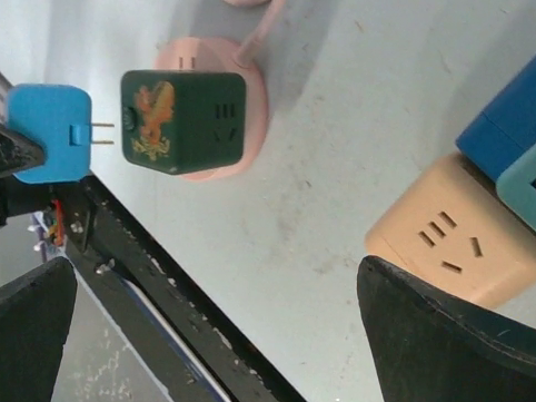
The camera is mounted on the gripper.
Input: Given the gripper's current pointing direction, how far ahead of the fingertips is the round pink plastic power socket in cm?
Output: Estimated 20.3 cm.
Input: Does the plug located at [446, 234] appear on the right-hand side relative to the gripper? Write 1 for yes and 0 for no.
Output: 1
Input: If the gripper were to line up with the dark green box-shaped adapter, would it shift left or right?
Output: Left, judging by the image.
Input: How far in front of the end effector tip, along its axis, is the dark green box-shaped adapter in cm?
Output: 12.7 cm more.
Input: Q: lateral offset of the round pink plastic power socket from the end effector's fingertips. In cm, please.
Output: Roughly 1.2 cm left.
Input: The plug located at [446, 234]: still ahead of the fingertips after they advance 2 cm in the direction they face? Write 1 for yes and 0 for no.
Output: 1
